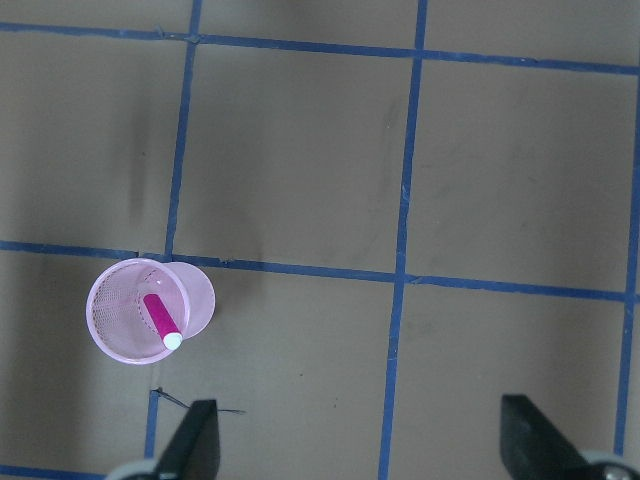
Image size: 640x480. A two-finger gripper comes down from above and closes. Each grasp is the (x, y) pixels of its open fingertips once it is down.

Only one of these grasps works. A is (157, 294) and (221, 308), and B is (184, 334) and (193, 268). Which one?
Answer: A

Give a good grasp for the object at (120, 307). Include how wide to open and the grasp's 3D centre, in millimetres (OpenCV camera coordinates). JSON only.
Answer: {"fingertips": [[168, 301], [210, 300]], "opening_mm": 37, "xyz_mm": [-115, 52, 407]}

